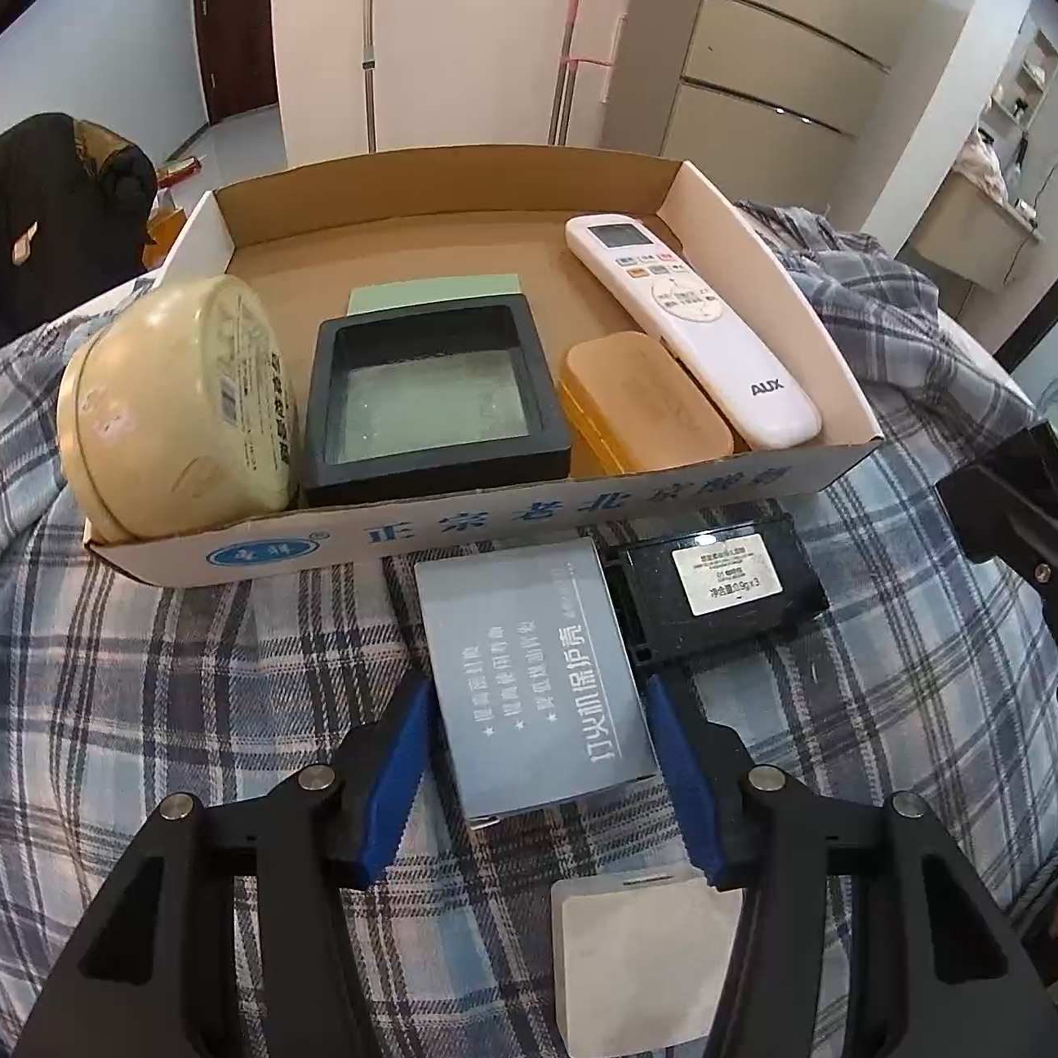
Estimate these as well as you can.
**Question:** Toward which side of the frame must the cardboard box at <310, 233> be moved to get to the grey-blue printed box at <542, 713>? Select left or right.
a. right b. left
**Answer:** a

**Question:** To land on the cardboard box at <310, 233>, should the grey-blue printed box at <542, 713> move up or down on screen?
a. up b. down
**Answer:** a

**Question:** In this gripper camera view, is the grey-blue printed box at <542, 713> too wide to fit between fingers that open to 2.1 cm?
a. Yes b. No
**Answer:** a

**Question:** To end up at the white remote control, should the cardboard box at <310, 233> be nudged left or right?
a. left b. right
**Answer:** b

**Question:** Image question: is the white remote control up or down from the grey-blue printed box at <542, 713>?
a. down b. up
**Answer:** b

